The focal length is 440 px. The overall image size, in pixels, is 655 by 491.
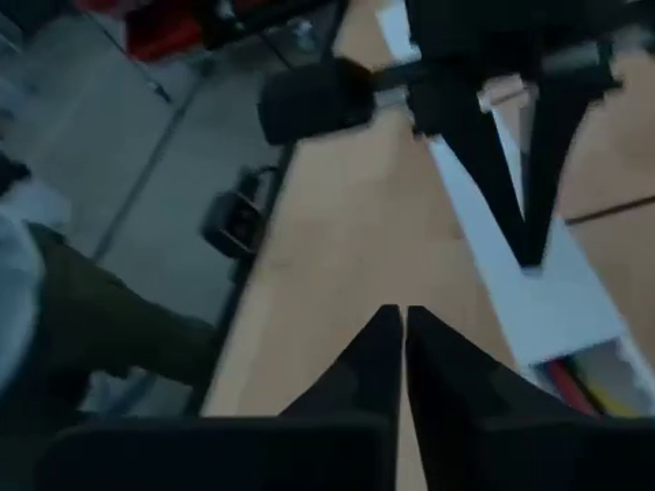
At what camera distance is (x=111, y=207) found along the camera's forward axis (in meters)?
2.297

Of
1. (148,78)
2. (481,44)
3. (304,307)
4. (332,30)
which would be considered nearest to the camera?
(481,44)

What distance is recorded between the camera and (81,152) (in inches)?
115.76

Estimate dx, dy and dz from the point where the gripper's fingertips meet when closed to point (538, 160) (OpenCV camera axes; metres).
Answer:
(0.064, -0.052, 0.058)

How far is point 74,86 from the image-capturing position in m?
3.629

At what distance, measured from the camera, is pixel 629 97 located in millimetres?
319

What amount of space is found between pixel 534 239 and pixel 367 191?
0.745ft

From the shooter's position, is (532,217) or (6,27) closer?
(532,217)

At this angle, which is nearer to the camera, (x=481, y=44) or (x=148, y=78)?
(x=481, y=44)

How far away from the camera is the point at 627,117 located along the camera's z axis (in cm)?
31.0

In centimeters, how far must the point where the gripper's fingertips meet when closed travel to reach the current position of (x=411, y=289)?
21.4

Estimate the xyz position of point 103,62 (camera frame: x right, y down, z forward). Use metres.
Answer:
(-1.767, -1.452, 3.607)

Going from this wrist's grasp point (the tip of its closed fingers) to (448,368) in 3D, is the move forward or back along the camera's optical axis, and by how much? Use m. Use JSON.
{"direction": "back", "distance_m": 0.039}

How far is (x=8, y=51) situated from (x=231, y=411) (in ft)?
15.793

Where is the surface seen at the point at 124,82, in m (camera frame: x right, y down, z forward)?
(-1.406, -1.137, 3.175)

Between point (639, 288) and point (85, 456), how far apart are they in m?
0.283

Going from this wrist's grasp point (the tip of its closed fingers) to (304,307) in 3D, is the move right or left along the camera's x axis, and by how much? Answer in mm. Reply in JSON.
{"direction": "left", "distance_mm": 35}

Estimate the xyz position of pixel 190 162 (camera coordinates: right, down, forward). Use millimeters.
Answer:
(-651, -395, 2166)

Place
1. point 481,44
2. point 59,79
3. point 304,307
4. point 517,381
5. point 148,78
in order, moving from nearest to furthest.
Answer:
point 517,381, point 481,44, point 304,307, point 148,78, point 59,79

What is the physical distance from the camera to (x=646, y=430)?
0.032 meters

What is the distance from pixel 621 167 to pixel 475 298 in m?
0.137

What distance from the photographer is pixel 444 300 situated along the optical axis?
0.298 m

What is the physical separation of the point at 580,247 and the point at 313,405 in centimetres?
26.7

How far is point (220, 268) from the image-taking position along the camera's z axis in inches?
16.98

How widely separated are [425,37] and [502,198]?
0.069 m

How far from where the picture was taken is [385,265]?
0.340 meters

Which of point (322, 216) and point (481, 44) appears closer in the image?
point (481, 44)
